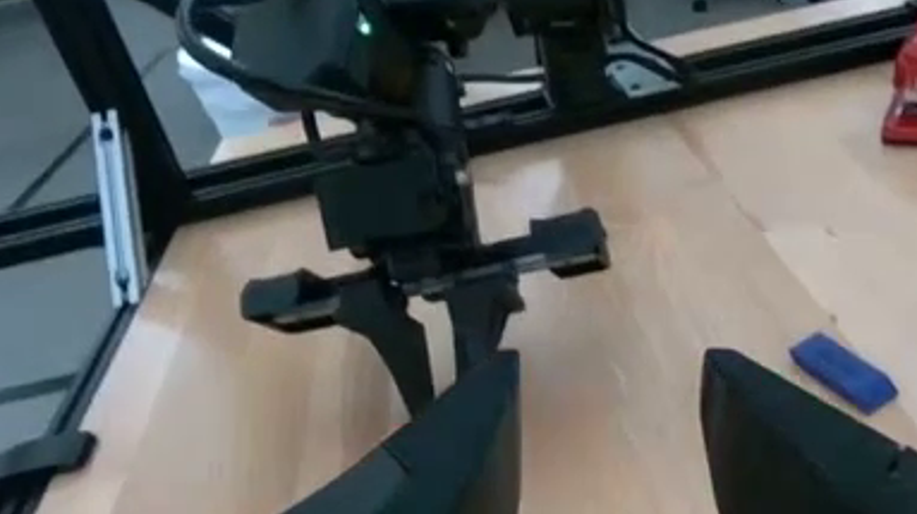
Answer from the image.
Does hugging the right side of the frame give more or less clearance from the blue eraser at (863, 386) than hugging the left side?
less

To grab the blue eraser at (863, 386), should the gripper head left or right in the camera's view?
right

